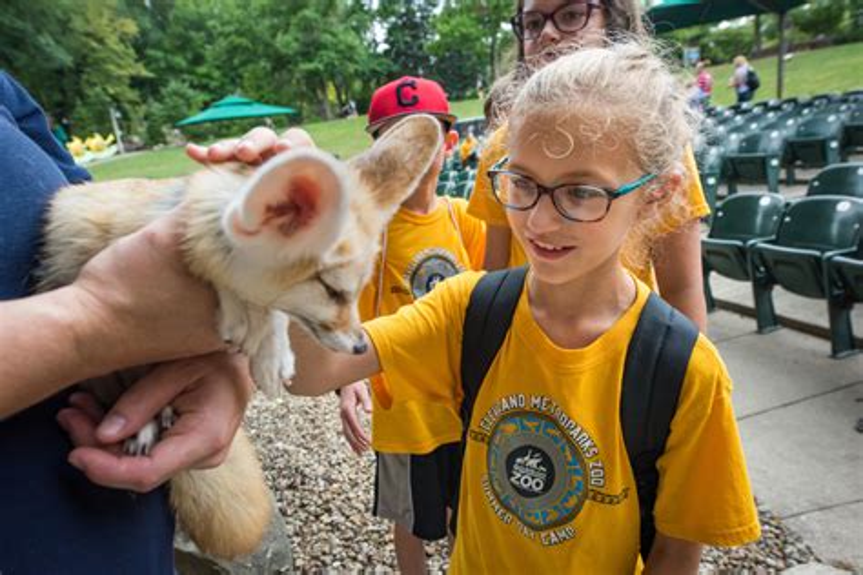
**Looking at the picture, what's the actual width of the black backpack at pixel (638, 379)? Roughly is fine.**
roughly 32cm

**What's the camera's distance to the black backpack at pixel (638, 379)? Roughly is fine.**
roughly 74cm

